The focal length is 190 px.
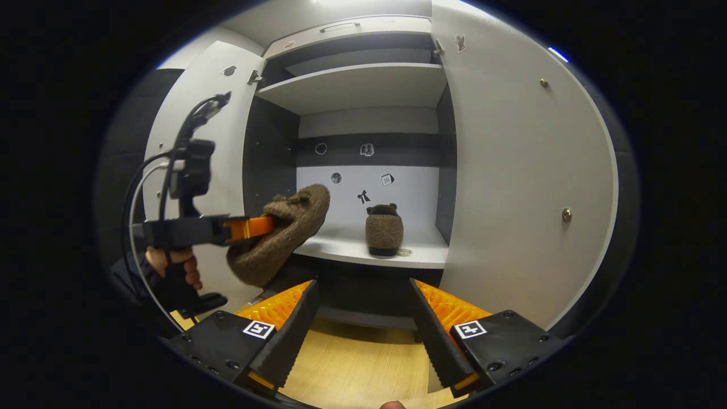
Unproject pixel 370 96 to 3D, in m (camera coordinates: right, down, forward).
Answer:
(0.016, -0.373, 0.437)

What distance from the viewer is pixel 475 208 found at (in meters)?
0.205

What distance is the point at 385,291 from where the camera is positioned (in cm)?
46.8

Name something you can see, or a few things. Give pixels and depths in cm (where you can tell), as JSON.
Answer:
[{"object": "shelved shoe", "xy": [384, 230], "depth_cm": 32.6}, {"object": "shelf", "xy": [340, 250], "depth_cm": 36.2}, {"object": "small knob", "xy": [565, 214]}]

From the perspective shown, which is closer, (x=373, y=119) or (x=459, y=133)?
(x=459, y=133)

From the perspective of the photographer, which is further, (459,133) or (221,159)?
(221,159)

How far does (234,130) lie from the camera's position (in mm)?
307

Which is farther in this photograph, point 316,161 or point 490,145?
point 316,161

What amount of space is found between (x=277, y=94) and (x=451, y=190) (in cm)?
54.4

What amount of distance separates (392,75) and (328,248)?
0.471 metres

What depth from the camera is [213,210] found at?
0.939 feet

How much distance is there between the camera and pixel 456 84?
203mm

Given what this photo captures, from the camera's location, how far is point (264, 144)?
1.428 ft

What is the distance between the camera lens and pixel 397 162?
21.43 inches

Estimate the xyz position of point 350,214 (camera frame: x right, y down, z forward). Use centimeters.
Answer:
(-4.8, 2.1, 61.3)

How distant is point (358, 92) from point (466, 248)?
1.641ft

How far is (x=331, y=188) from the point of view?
1.993ft

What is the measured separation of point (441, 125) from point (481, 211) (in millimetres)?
381
